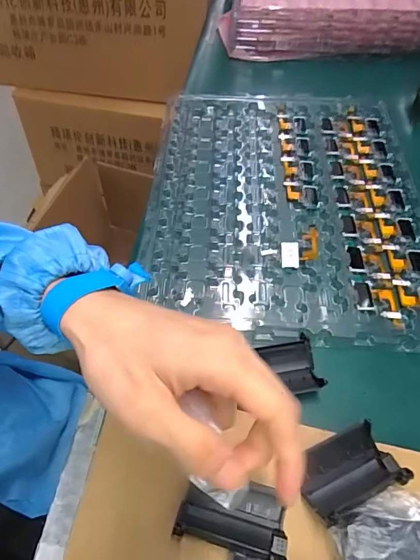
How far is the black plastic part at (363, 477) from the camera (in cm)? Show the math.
Edge pixels: (309, 505), (391, 454)
True size ≈ 6.8 cm
Apparent size = √((391 - 309)² + (505 - 454)²) = 97 px
Focal length ≈ 410 px
Distance from the camera = focal length × true size / apparent size = 410 × 6.8 / 97 = 28.7 cm
